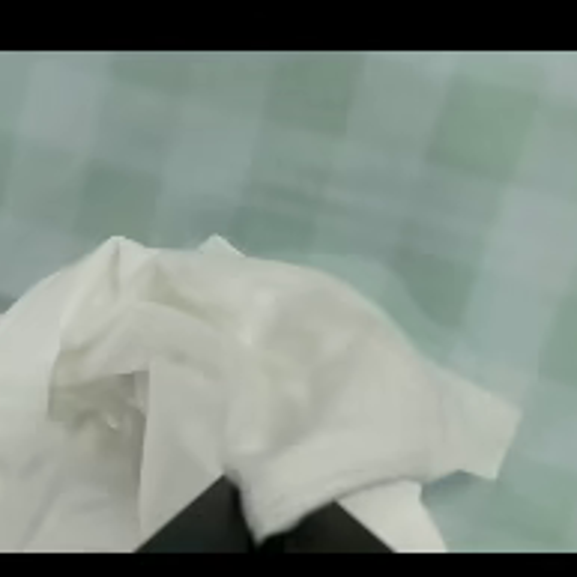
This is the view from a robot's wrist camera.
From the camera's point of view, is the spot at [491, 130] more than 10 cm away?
yes
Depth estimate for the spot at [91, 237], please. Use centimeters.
34.6 cm
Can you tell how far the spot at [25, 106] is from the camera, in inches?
13.4 in
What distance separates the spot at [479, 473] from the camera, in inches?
12.9 in
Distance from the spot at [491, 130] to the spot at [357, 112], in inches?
2.4 in
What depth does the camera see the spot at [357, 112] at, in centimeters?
32.3 cm
